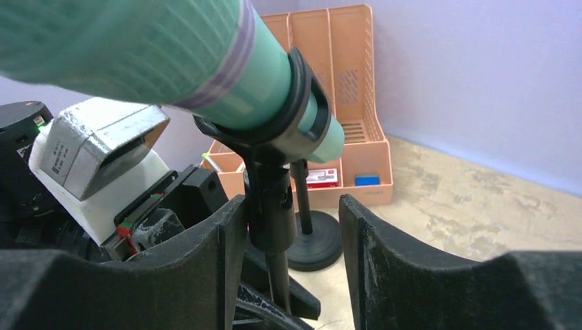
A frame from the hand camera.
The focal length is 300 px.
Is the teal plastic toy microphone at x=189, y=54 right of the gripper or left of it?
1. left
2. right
1. left
